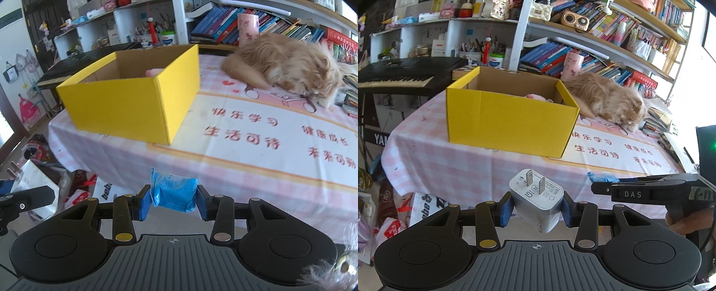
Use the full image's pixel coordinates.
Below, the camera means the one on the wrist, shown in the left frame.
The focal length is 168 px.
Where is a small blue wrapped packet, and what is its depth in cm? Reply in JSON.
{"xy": [176, 196], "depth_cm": 12.6}
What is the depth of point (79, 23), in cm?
78.0
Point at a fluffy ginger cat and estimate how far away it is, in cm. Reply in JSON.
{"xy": [289, 60], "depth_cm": 33.1}
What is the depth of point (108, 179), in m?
0.456
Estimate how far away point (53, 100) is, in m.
2.032
